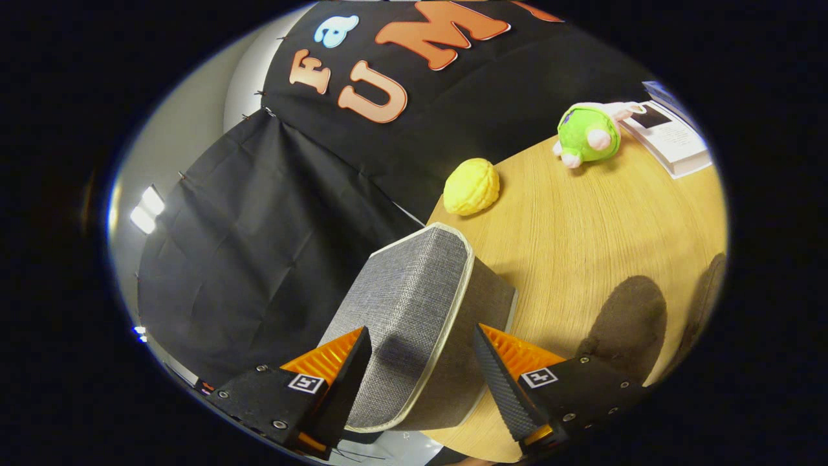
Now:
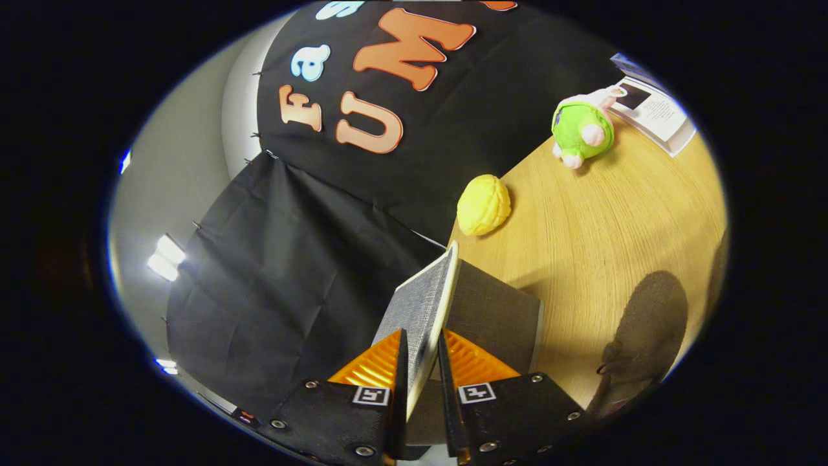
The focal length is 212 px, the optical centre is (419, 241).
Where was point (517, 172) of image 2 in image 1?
[512, 162]
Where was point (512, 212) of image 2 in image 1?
[499, 198]
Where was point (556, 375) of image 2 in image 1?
hidden
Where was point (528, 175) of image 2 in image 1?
[522, 166]
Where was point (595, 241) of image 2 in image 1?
[578, 238]
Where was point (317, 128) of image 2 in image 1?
[321, 91]
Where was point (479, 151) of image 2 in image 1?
[477, 136]
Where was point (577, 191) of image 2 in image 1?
[570, 189]
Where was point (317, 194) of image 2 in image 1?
[305, 155]
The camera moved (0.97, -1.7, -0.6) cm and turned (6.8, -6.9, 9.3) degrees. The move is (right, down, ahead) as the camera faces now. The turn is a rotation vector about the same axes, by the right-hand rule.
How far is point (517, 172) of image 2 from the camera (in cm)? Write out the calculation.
Match in image 1: (512, 162)
Lens distortion: too large to triangulate
Depth by eye ≈ 54.9 cm
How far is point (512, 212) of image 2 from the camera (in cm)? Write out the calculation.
Match in image 1: (499, 198)
Lens distortion: too large to triangulate
Depth by eye ≈ 47.9 cm
